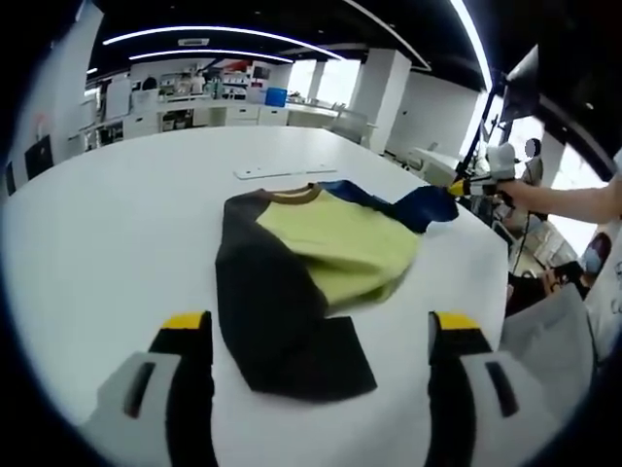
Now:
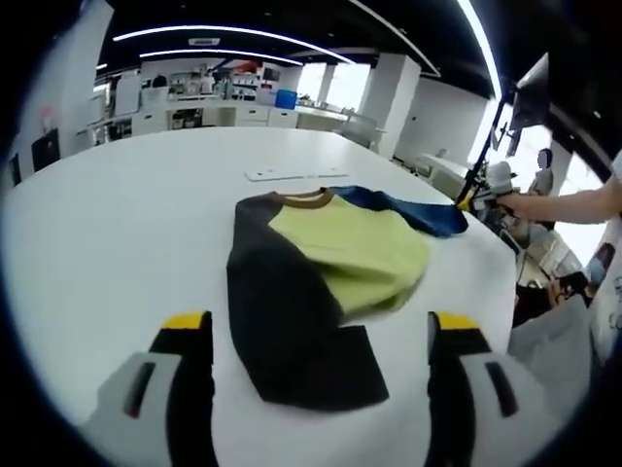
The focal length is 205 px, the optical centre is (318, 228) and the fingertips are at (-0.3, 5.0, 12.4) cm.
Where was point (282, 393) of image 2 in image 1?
[271, 384]
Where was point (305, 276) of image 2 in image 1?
[290, 270]
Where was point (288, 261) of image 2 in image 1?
[274, 256]
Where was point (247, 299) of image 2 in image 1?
[235, 293]
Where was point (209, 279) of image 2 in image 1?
[199, 277]
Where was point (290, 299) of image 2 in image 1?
[275, 291]
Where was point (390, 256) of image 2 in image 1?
[376, 248]
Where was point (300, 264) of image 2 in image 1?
[286, 258]
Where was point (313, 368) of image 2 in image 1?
[300, 358]
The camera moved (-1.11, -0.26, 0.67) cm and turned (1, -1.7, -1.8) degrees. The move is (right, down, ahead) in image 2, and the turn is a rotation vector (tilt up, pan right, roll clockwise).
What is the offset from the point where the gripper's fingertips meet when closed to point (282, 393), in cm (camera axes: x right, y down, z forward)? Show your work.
In image 1: (271, 384)
Lens distortion: too large to triangulate
Depth ~ 12.3 cm
Right of the camera ~ -2.9 cm
Down from the camera ~ 13.3 cm
From the fingertips = (right, down, depth) - fingertips = (-2.9, 13.3, 12.3) - (-0.3, 5.0, 12.4) = (-2.6, 8.3, -0.1) cm
Would the fingertips close on that exact spot? no
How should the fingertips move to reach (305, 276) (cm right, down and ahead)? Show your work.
In image 1: (290, 270)
Lens distortion: too large to triangulate
Depth ~ 19.4 cm
Right of the camera ~ -1.3 cm
Down from the camera ~ 4.7 cm
From the fingertips = (right, down, depth) - fingertips = (-1.3, 4.7, 19.4) - (-0.3, 5.0, 12.4) = (-1.0, -0.3, 7.0) cm
Would the fingertips close on that exact spot? no
